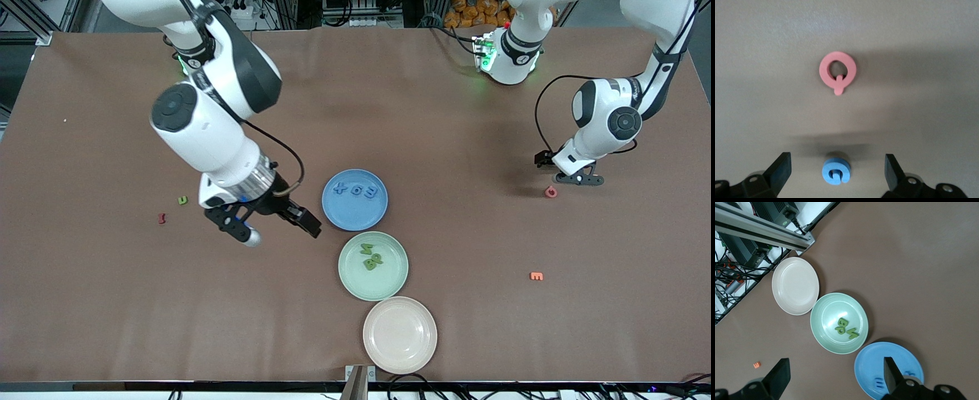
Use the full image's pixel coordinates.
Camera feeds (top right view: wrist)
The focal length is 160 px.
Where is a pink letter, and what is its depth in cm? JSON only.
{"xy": [838, 76], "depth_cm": 14.5}
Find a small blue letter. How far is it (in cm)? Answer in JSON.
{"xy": [836, 172], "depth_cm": 18.1}
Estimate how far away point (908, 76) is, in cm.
14.7
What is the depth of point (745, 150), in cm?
18.6
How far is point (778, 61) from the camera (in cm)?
15.1
